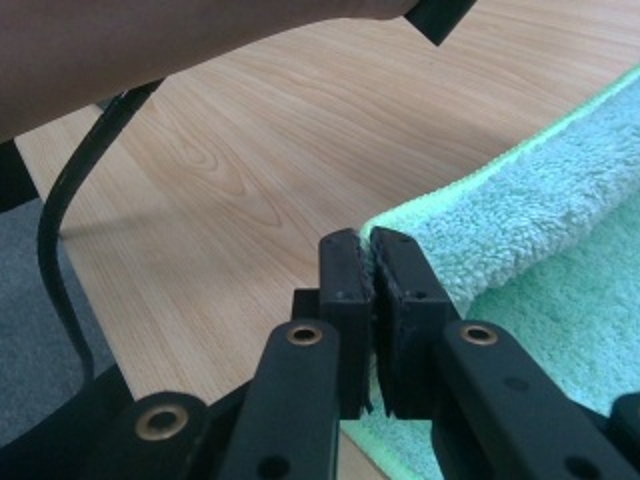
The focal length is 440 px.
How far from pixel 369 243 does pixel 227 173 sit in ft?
0.607

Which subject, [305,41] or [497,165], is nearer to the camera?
[497,165]

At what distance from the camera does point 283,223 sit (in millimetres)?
240

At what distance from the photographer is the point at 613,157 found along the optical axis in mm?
153

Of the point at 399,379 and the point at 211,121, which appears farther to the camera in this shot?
the point at 211,121

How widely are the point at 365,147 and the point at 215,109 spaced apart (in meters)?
0.137

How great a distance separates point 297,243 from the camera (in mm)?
228

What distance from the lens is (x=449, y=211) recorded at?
13.5 centimetres

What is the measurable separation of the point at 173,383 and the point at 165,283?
0.058 metres

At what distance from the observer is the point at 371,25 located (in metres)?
0.449

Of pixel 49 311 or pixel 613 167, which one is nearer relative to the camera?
pixel 613 167

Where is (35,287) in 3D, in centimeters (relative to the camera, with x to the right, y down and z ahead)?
(-75.8, 12.5, 116.3)

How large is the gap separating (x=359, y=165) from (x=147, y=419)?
0.231m

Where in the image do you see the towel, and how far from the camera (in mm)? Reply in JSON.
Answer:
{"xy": [605, 291], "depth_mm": 181}

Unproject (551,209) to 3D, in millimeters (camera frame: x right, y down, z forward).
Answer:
(73, -10, 135)

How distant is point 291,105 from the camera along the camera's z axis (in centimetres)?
34.0

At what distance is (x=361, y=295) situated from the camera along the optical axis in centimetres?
8.0

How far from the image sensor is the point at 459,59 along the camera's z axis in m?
0.367
